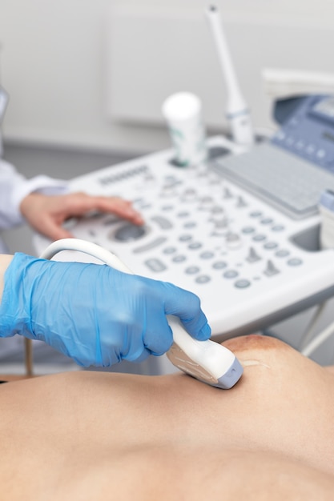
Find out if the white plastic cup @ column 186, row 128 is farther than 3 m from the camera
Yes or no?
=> No.
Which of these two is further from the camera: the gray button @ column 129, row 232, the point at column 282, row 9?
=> Of the gray button @ column 129, row 232 and the point at column 282, row 9, the one farther from the camera is the point at column 282, row 9.
